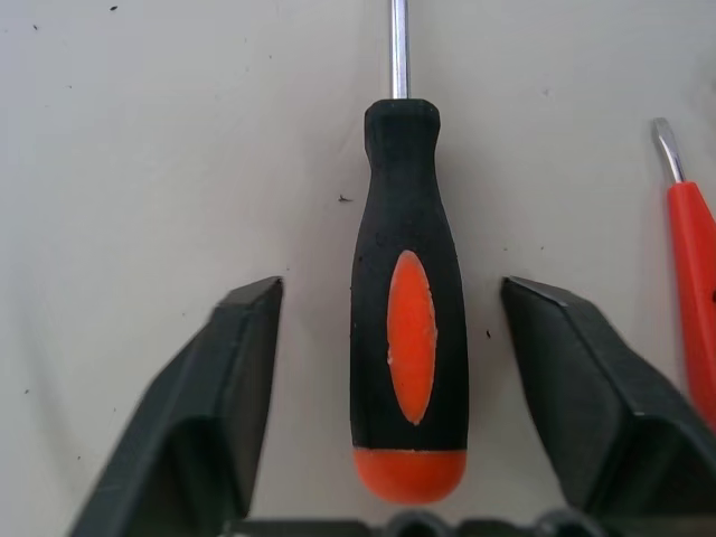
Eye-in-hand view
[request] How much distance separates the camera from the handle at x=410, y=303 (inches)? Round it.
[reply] approx. 3 in
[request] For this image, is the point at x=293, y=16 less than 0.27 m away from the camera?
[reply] yes
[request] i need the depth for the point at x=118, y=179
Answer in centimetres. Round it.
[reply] approx. 12 cm
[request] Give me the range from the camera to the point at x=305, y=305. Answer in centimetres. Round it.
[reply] approx. 10 cm
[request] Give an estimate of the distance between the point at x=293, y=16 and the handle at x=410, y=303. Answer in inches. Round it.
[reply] approx. 3 in
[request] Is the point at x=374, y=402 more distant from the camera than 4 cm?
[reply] yes
